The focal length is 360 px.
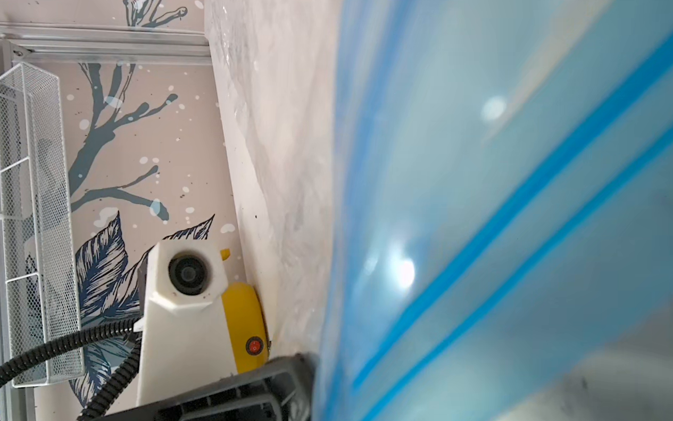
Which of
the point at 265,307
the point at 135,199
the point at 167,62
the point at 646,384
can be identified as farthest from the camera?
the point at 167,62

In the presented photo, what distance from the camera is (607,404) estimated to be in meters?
0.075

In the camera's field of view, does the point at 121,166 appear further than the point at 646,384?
Yes

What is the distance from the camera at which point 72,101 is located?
660 millimetres

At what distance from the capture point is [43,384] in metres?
0.467

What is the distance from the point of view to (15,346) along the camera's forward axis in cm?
49.1

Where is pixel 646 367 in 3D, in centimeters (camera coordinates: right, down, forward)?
(5.9, 2.8, 6.8)

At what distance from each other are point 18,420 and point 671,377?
2.334 ft

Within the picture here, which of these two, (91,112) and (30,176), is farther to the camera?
(91,112)

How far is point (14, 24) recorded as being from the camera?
0.626 metres

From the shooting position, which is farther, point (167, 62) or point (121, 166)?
point (167, 62)

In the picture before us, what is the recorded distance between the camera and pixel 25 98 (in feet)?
1.811

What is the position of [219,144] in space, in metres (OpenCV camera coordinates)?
(-0.236, -0.121, 0.734)

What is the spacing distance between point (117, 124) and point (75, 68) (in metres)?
0.118

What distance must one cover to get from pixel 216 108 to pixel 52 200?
1.086ft

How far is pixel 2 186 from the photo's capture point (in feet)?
1.749

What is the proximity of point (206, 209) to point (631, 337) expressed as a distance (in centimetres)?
69.8

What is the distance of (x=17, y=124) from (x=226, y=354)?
0.621m

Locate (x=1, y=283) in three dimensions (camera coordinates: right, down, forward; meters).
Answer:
(-0.499, 0.103, 0.509)

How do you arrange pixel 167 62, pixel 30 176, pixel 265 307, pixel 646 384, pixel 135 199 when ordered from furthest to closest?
pixel 167 62 → pixel 135 199 → pixel 30 176 → pixel 265 307 → pixel 646 384

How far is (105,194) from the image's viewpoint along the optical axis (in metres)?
0.642

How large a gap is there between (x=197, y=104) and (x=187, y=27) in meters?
0.129

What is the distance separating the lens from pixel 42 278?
52.7cm
